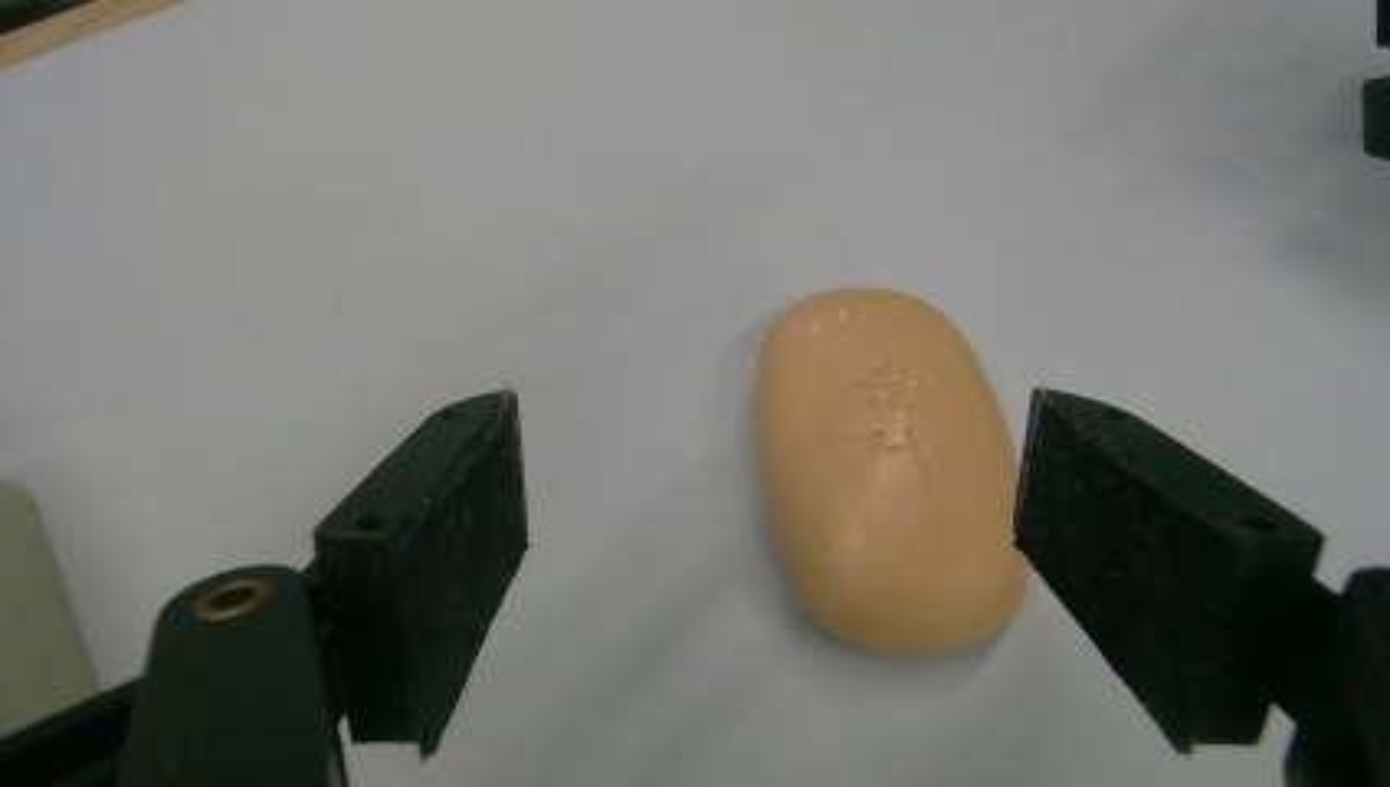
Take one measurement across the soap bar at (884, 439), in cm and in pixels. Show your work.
True size: about 8.8 cm
Endpoints: (871, 290), (904, 652)
Size in pixels = sqrt((904 - 871)^2 + (652 - 290)^2) = 364 px
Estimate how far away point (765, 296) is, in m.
0.209
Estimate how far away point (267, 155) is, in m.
0.244
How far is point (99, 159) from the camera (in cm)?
24.4
